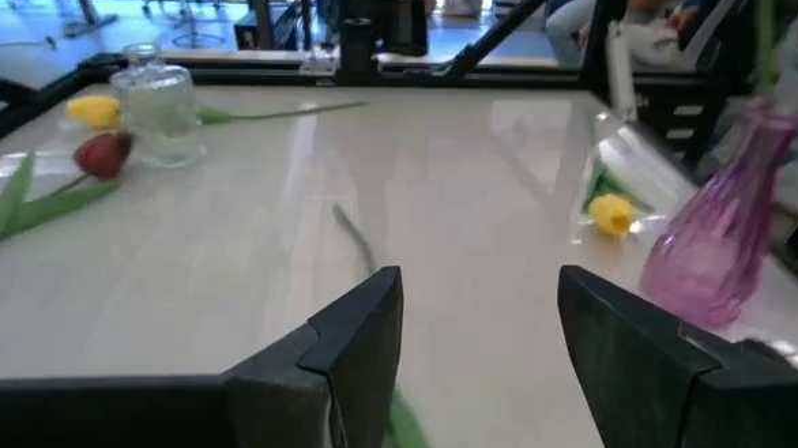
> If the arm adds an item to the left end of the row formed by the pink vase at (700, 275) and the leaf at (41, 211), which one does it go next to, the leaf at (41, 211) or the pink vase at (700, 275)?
the leaf
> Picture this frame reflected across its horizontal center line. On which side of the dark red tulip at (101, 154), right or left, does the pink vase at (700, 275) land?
right
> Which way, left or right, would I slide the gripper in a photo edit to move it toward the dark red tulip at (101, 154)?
left
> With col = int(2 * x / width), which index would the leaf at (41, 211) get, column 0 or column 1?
column 0
